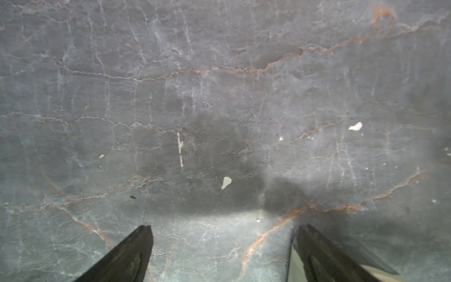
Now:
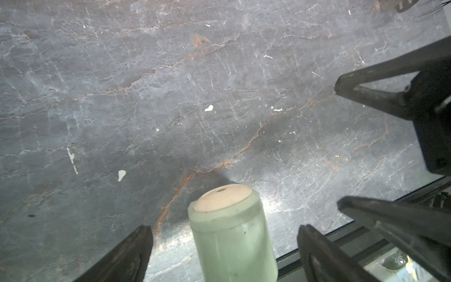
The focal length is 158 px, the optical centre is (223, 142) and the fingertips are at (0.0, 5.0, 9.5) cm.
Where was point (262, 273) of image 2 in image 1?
out of view
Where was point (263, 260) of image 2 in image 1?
out of view
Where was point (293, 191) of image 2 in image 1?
[421, 271]
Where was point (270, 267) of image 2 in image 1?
out of view
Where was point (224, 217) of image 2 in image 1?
out of view
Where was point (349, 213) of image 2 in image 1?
out of view
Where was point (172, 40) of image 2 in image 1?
[341, 5]
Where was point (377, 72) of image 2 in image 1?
out of view
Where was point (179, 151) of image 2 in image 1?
[298, 175]
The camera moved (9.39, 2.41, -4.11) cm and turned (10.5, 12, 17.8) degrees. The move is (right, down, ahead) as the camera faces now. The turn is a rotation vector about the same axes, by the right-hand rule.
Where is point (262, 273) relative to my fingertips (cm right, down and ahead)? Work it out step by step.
Match in image 1: out of view, so can't triangulate
Depth ≈ 10.0 cm
Right of the camera ≈ 2.5 cm
Down from the camera ≈ 7.8 cm
From the fingertips = (right, down, depth) - fingertips = (2.5, 7.8, 10.0) - (0.0, 5.0, 9.5) = (2.5, 2.8, 0.5) cm
Between the fingers? no
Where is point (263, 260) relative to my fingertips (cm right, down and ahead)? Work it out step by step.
Match in image 1: out of view, so can't triangulate
Depth ≈ 10.1 cm
Right of the camera ≈ 2.6 cm
Down from the camera ≈ 7.1 cm
From the fingertips = (right, down, depth) - fingertips = (2.6, 7.1, 10.1) - (0.0, 5.0, 9.5) = (2.6, 2.1, 0.6) cm
Between the fingers? no
